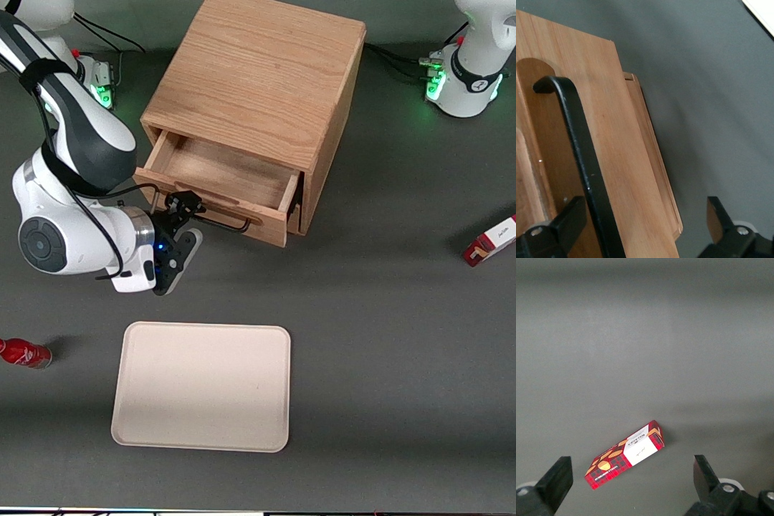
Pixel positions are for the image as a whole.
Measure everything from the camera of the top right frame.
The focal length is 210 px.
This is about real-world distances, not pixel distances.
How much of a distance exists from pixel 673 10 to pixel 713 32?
88mm

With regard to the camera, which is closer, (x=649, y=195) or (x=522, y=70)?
(x=522, y=70)

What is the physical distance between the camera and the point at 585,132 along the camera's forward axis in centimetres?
14.2

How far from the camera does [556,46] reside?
0.20 meters

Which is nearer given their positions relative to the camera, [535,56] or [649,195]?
[535,56]

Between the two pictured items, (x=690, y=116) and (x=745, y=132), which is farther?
(x=690, y=116)

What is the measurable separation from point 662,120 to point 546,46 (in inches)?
10.15

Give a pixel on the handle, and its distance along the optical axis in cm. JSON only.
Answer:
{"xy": [581, 155], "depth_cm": 13.4}

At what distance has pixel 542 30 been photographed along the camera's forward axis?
0.19m

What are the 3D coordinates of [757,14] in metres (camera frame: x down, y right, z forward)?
(-0.167, 0.165, 0.292)

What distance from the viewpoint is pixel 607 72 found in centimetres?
23.5

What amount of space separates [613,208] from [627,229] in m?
0.03

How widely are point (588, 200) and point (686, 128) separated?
27.8 cm

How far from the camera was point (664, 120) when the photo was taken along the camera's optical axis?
40.5cm

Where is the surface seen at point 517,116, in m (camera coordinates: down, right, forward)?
(-0.009, -0.092, 0.153)

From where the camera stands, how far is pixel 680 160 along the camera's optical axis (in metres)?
0.40

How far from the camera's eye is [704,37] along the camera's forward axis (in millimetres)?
341

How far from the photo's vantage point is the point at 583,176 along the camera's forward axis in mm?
132
